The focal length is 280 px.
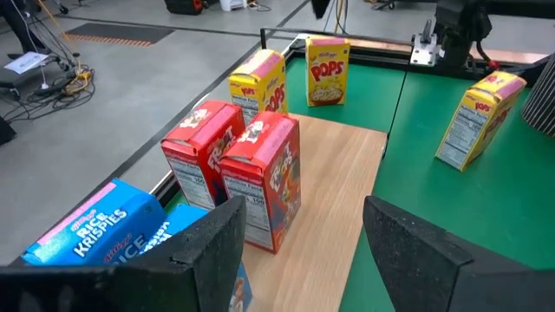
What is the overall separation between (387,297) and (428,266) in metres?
0.27

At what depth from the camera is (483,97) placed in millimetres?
340

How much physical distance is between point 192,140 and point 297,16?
12.319ft

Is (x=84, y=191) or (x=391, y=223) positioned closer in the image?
(x=391, y=223)

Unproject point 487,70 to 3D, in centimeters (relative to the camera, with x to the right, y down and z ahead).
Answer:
(43.8, -18.6, 58.5)

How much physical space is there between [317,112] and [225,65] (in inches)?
93.79

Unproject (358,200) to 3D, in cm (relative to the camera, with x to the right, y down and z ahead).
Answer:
(9.3, 4.9, 33.2)

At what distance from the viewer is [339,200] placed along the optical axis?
13.12 inches

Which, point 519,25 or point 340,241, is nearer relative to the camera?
point 340,241

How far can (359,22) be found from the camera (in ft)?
10.62

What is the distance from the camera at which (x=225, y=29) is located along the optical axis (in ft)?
11.05

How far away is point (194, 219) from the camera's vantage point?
174 mm

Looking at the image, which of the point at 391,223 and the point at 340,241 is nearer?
the point at 391,223

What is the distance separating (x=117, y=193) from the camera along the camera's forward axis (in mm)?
196

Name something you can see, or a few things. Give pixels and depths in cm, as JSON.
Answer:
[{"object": "blue cartons", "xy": [94, 227], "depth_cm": 17.5}]

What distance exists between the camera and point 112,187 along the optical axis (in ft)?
0.66

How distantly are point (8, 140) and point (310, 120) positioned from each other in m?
2.58

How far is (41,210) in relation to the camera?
1.56 m
